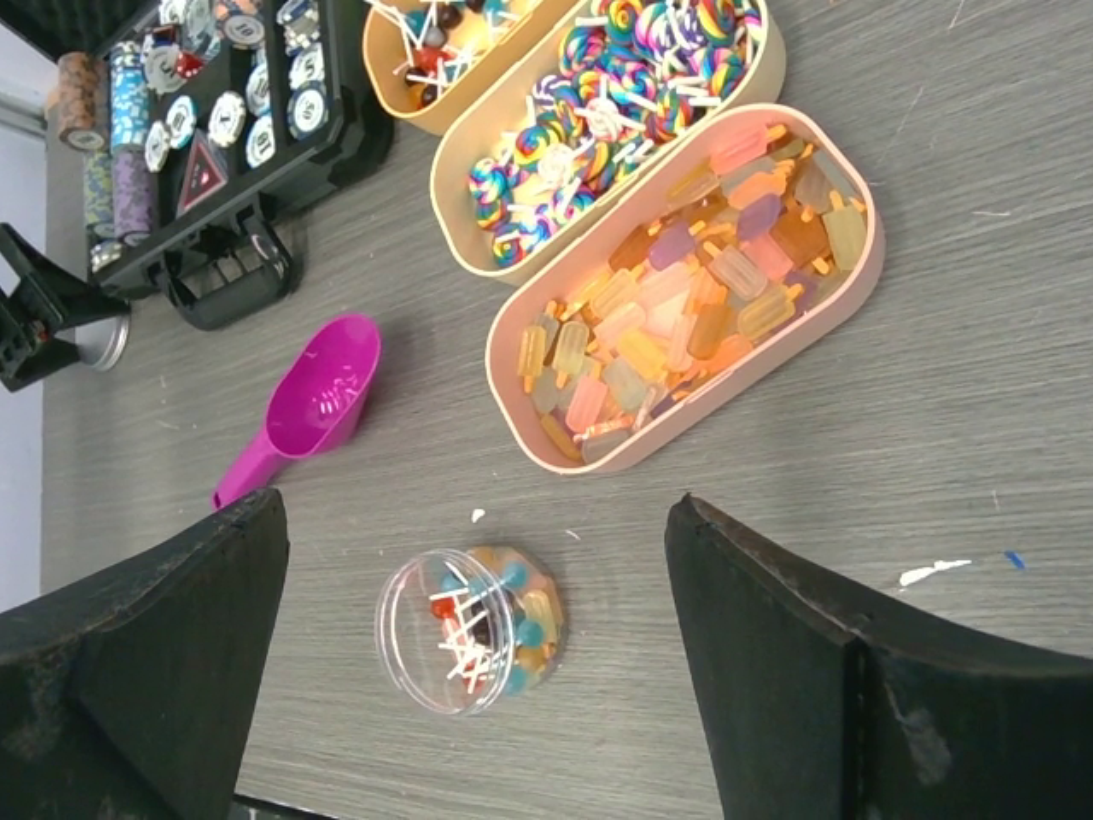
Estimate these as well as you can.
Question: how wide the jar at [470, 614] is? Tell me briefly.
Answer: The jar at [470, 614]: about 8.8 cm.

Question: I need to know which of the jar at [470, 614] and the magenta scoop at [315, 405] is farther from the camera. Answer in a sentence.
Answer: The magenta scoop, it's more distant.

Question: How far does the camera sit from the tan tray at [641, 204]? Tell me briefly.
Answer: Approximately 35.7 cm.

